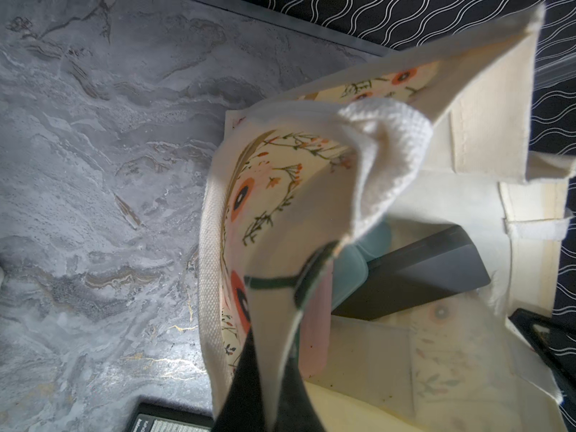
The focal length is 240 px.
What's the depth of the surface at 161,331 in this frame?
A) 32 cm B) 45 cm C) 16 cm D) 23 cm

A

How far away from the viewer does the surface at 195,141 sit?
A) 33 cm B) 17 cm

A

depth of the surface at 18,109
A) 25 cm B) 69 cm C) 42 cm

A

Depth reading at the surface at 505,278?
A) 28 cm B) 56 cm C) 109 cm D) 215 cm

A

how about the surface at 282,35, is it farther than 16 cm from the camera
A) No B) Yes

B

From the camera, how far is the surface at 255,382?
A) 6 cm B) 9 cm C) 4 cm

A

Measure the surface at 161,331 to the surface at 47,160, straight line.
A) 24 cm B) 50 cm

A

